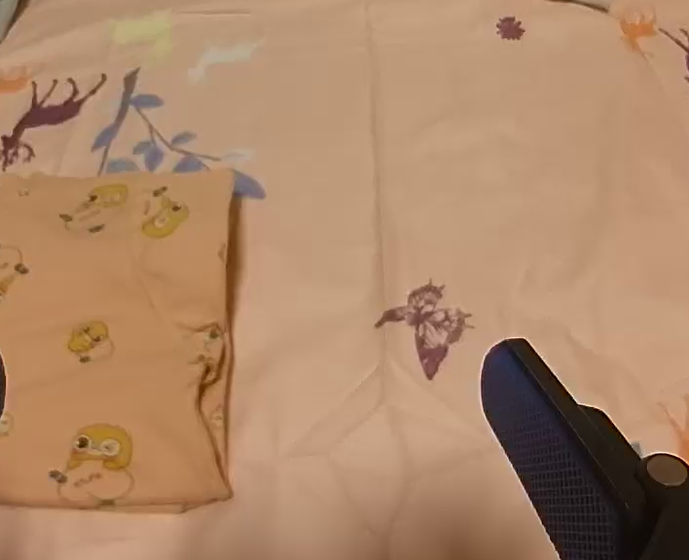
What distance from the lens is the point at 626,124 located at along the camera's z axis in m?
0.396

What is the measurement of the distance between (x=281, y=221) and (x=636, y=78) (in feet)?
1.000

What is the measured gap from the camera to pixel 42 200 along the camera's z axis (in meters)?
0.357

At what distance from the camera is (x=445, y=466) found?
10.98 inches

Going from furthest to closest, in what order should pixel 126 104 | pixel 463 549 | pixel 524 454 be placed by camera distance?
1. pixel 126 104
2. pixel 463 549
3. pixel 524 454

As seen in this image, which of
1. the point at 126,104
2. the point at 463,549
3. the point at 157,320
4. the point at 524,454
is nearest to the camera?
the point at 524,454

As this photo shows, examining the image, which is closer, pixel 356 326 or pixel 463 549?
pixel 463 549

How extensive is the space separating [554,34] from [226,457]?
411 mm

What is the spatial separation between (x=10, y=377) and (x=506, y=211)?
31.0 centimetres

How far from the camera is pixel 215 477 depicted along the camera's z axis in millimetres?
274

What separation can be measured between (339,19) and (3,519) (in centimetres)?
45.9

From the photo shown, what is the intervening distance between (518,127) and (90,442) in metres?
0.340

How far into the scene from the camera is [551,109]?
0.411 metres

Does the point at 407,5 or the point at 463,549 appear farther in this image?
the point at 407,5

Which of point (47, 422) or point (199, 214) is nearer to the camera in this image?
point (47, 422)

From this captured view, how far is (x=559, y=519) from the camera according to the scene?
8.8cm

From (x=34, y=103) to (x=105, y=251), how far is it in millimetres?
241

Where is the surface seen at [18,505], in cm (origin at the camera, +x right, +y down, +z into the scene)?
(-16.6, 12.9, 27.0)

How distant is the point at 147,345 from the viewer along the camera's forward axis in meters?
0.301

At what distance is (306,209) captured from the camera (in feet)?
1.236

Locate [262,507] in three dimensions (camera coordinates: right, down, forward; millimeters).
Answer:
(-36, 111, 272)

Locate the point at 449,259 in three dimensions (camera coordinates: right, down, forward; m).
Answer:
(0.062, -0.011, 0.350)

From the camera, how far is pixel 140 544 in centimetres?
26.2
